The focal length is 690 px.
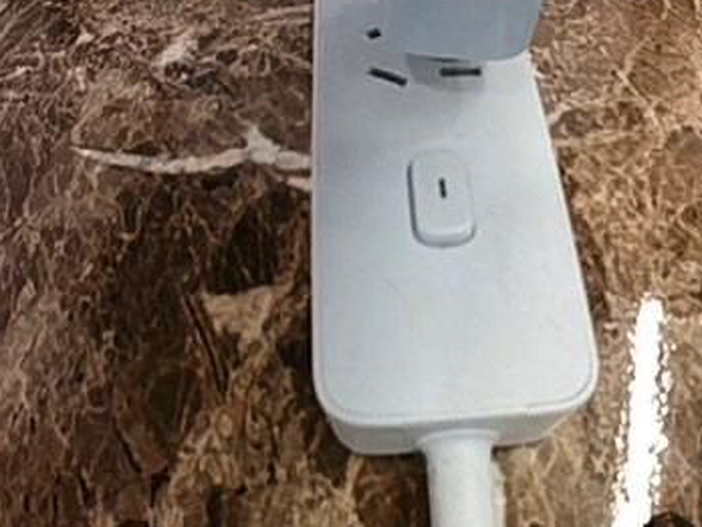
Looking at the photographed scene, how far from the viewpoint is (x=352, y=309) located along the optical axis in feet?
0.35

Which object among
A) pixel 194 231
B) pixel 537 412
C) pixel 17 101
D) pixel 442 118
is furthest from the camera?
pixel 17 101

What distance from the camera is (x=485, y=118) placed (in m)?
0.12

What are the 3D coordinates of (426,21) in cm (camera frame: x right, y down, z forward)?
(1.1, -3.7, 10.1)

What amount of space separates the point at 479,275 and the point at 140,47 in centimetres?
12.1

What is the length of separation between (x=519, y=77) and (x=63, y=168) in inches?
4.25

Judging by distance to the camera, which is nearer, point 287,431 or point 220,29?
point 287,431

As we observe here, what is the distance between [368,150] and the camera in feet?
0.40

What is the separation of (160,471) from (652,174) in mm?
123

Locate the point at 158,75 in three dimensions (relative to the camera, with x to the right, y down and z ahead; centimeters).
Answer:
(-5.1, -4.8, 17.1)

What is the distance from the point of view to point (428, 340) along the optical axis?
0.10 metres

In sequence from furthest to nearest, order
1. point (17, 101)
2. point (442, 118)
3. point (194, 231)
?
point (17, 101), point (194, 231), point (442, 118)

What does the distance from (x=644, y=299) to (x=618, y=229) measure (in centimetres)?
1.8

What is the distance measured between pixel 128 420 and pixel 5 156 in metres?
0.08

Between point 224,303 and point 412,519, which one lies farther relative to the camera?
point 224,303

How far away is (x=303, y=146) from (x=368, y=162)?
0.04 meters

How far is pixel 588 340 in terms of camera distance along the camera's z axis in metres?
0.10

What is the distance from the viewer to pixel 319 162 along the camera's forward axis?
11.9 centimetres

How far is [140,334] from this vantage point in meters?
0.14

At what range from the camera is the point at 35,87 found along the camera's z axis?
0.17m

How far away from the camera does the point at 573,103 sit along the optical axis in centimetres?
16.0

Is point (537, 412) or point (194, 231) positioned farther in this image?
point (194, 231)

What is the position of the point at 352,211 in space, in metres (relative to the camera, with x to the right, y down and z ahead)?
(0.000, -0.009, 0.114)
